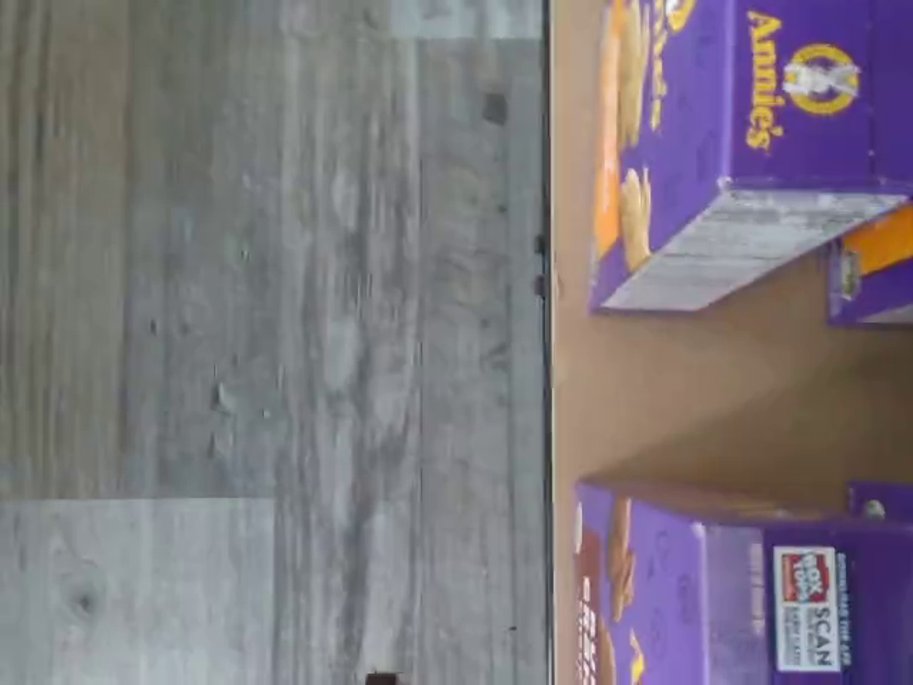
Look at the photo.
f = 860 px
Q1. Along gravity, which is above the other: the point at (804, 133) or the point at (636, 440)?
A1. It's the point at (804, 133).

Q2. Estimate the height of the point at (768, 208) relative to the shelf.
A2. Its height is 18.4cm.

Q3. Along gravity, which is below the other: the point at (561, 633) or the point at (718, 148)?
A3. It's the point at (561, 633).

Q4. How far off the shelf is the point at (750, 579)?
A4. It's 20.3cm up.

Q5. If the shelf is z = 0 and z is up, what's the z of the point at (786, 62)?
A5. It's 20.1cm up.

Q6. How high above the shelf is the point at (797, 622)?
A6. It's 20.4cm up.

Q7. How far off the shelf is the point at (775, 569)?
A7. It's 20.3cm up.

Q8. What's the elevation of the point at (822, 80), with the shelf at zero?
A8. It's 20.1cm up.

